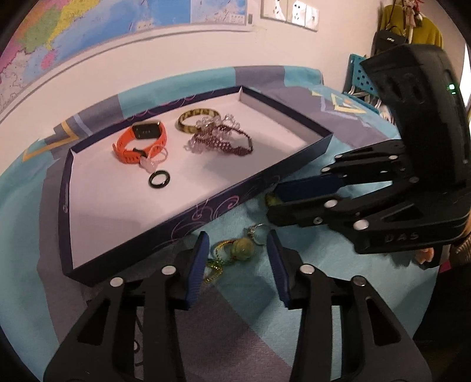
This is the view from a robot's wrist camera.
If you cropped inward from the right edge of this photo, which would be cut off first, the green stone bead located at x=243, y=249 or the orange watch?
The green stone bead
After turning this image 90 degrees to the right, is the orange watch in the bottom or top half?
Top
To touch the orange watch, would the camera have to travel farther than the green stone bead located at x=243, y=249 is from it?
Yes
